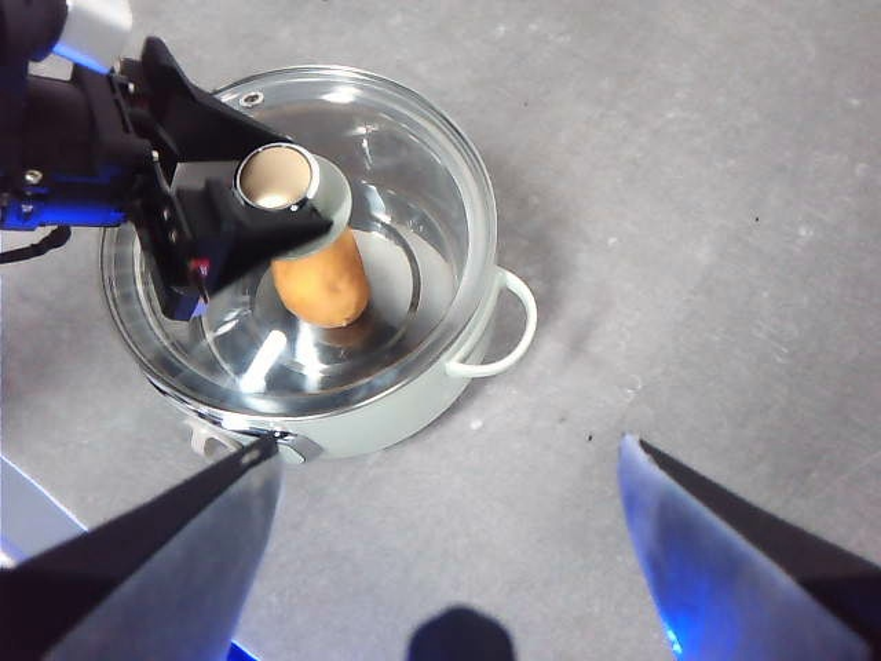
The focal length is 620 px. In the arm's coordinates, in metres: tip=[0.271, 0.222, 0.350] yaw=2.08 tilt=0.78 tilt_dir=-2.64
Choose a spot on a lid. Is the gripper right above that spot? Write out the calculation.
Lid: pixel (413, 179)
Going straight down, the gripper lands at: (442, 552)
Error right in the picture ≈ -0.025 m
Error up in the picture ≈ 0.242 m
Picture right, in the arm's axes = (cos(yaw), sin(yaw)) = (cos(2.08), sin(2.08)) = (-0.487, 0.873)
Picture up, in the arm's axes = (-sin(yaw), cos(yaw)) = (-0.873, -0.487)
Move = error right × picture right + error up × picture up = -0.025 × (-0.487, 0.873) + 0.242 × (-0.873, -0.487) = (-0.199, -0.140) m
Goal = tip + move = (0.271, 0.222) + (-0.199, -0.140) = (0.072, 0.082) m
Length of the move = √((-0.199)² + (-0.140)²) = 0.243 m
Lined up (within 0.02 m)? 0.243 ≥ 0.02, so no
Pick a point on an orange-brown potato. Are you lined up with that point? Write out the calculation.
Orange-brown potato: pixel (324, 282)
Going straight down, the gripper lands at: (442, 552)
Error right in the picture ≈ -0.081 m
Error up in the picture ≈ 0.160 m
Picture right, in the arm's axes = (cos(yaw), sin(yaw)) = (cos(2.08), sin(2.08)) = (-0.487, 0.873)
Picture up, in the arm's axes = (-sin(yaw), cos(yaw)) = (-0.873, -0.487)
Move = error right × picture right + error up × picture up = -0.081 × (-0.487, 0.873) + 0.160 × (-0.873, -0.487) = (-0.100, -0.149) m
Goal = tip + move = (0.271, 0.222) + (-0.100, -0.149) = (0.171, 0.073) m
Length of the move = √((-0.100)² + (-0.149)²) = 0.179 m
Lined up (within 0.02 m)? 0.179 ≥ 0.02, so no
